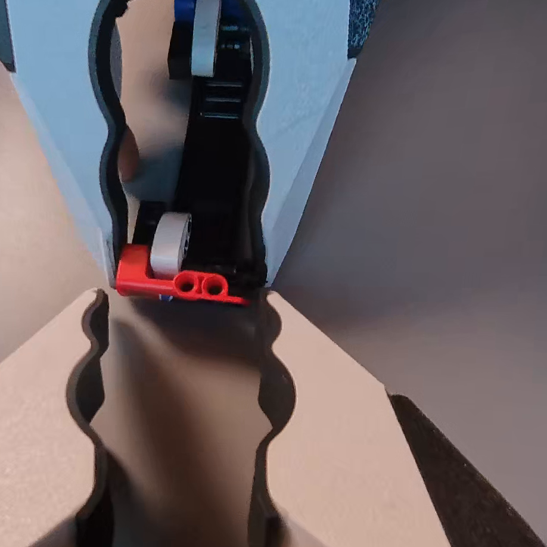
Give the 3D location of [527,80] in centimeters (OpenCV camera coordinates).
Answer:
(8.7, -6.7, 20.6)

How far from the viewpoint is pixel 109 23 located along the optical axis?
120mm

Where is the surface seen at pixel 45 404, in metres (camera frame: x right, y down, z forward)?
(-0.043, 0.024, 0.081)

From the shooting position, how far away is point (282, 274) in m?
0.164

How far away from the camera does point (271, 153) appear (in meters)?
0.129

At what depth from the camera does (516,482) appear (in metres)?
0.146

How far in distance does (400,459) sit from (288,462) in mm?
19

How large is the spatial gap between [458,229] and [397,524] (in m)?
0.126

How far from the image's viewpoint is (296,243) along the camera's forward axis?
6.67 inches

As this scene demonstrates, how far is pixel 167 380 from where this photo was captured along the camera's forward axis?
14.4cm

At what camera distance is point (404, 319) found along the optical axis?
0.163 metres

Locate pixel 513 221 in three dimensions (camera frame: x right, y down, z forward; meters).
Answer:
(0.076, -0.015, 0.182)

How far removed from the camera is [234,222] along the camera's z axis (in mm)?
162

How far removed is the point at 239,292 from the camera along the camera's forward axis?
0.479ft
